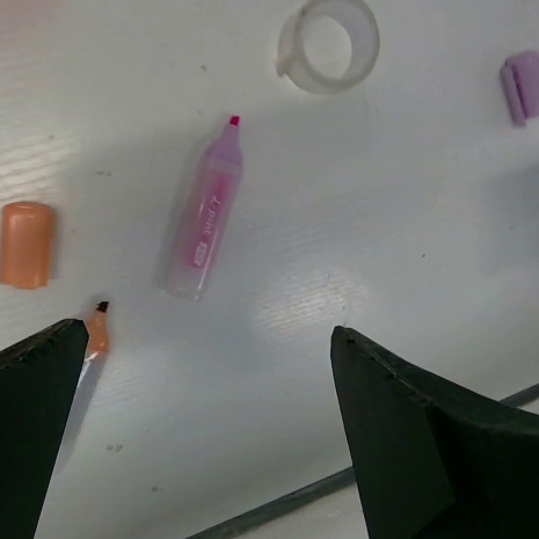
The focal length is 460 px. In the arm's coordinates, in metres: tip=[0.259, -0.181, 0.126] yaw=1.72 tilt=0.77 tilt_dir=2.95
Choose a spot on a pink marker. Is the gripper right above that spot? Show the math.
Pink marker: pixel (219, 170)
Where the gripper would land: (151, 279)
Offset right in the picture ~ 0.034 m
Offset up in the picture ~ 0.060 m
Picture right, in the arm's axes = (cos(yaw), sin(yaw)) = (cos(1.72), sin(1.72)) = (-0.149, 0.989)
Picture up, in the arm's axes = (-sin(yaw), cos(yaw)) = (-0.989, -0.149)
Move = offset right * picture right + offset up * picture up = 0.034 * (-0.149, 0.989) + 0.060 * (-0.989, -0.149) = (-0.064, 0.025) m
New position = tip + move = (0.259, -0.181) + (-0.064, 0.025) = (0.195, -0.156) m
Length of the move = sqrt((-0.064)**2 + 0.025**2) = 0.069 m
Lined up (within 0.02 m)? 0.069 >= 0.02, so no
